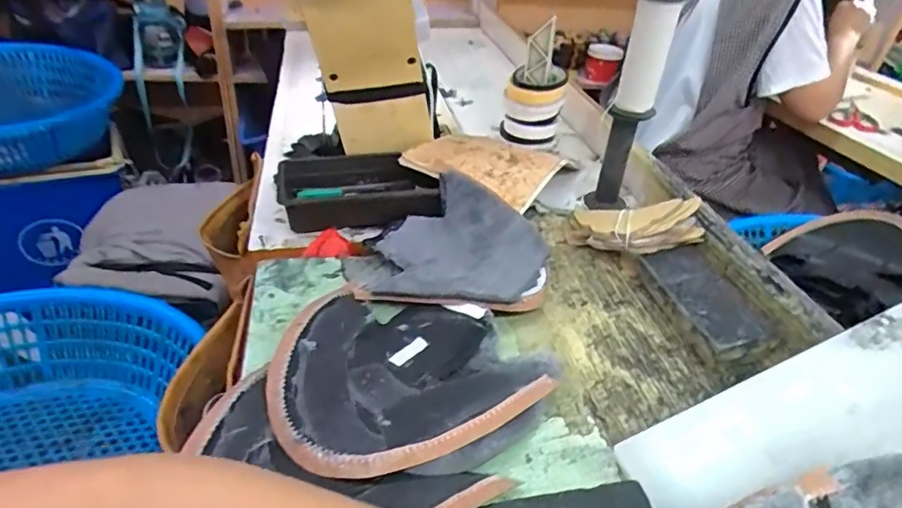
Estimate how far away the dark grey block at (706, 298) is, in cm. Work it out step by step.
Edges: (665, 250), (755, 347)
True size ~ 14.8 cm
Size in the image = sqrt((755 - 665)**2 + (347 - 250)**2) = 132 px
Focal length ~ 530 px
Depth = focal length * true size / size in the image = 530 * 14.8 / 132 = 59.4 cm
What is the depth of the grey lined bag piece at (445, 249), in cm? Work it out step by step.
Edges: (341, 261), (545, 279)
True size ~ 24.0 cm
Size in the image = sqrt((545 - 341)**2 + (279 - 261)**2) = 205 px
Depth = focal length * true size / size in the image = 530 * 24.0 / 205 = 62.0 cm
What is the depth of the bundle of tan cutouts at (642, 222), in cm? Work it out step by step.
Edges: (564, 235), (699, 223)
True size ~ 17.2 cm
Size in the image = sqrt((699 - 564)**2 + (235 - 223)**2) = 136 px
Depth = focal length * true size / size in the image = 530 * 17.2 / 136 = 67.0 cm
